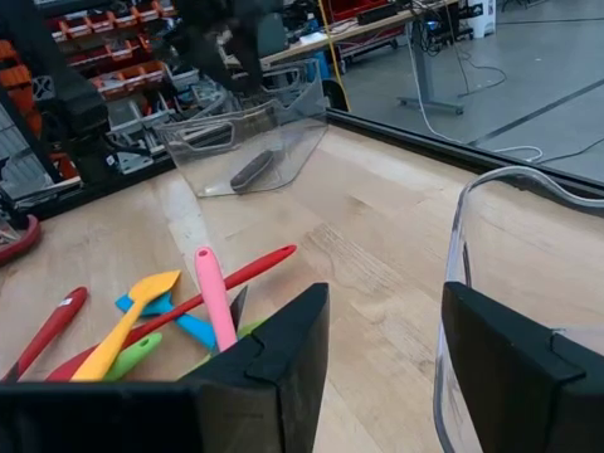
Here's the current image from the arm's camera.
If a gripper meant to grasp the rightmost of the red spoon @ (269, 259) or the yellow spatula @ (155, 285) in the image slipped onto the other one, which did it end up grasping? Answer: The yellow spatula.
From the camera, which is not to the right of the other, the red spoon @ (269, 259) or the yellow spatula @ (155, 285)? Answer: The yellow spatula.
